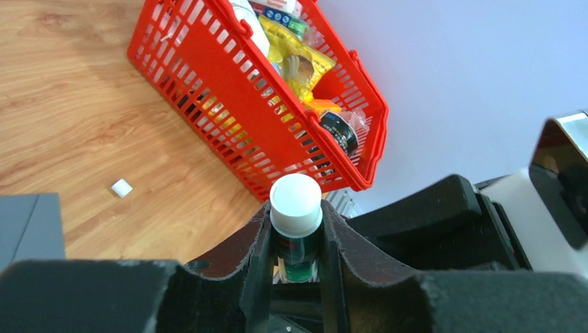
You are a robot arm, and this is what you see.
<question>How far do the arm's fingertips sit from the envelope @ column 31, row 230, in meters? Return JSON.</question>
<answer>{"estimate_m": 0.363}</answer>
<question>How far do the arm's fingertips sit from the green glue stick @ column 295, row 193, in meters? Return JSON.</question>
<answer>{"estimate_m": 0.049}</answer>
